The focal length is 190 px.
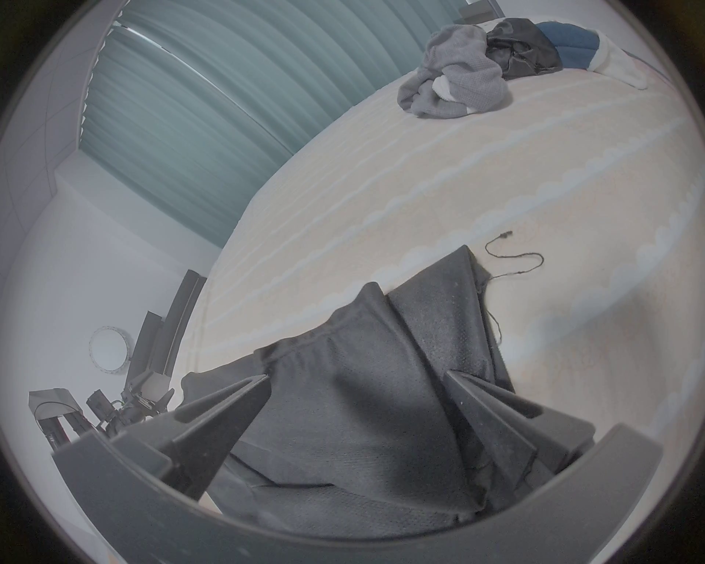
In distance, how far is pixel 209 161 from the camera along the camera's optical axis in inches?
48.99

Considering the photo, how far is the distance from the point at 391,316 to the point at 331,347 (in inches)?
2.14

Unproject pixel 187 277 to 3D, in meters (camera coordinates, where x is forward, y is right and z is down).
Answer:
(1.780, -1.904, -0.069)

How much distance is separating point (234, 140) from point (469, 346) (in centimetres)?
186.2

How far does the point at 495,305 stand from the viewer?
8.8 centimetres

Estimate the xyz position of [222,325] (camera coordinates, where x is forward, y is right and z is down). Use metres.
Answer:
(0.351, -0.275, 0.089)

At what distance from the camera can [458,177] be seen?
14.2 centimetres

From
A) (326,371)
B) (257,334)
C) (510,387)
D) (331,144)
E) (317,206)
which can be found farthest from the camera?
(331,144)

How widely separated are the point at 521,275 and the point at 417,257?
70mm

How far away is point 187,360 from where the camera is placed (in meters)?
0.464

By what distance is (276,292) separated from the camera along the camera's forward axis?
0.248 m

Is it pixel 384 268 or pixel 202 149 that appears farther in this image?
pixel 202 149

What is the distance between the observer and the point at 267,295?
0.263 metres

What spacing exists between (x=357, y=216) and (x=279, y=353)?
16.7 cm

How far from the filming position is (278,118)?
1.054 m

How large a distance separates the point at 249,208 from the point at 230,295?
82.3 centimetres

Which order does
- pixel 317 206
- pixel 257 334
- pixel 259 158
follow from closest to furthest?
pixel 257 334 < pixel 317 206 < pixel 259 158

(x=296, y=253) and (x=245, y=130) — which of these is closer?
(x=296, y=253)

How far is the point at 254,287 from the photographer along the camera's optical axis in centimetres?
31.0

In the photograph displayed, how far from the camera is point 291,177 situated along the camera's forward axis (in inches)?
24.04

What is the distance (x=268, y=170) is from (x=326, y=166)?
1383 mm

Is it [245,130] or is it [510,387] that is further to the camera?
[245,130]

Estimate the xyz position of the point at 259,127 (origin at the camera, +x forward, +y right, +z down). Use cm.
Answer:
(109.3, -69.6, -116.0)
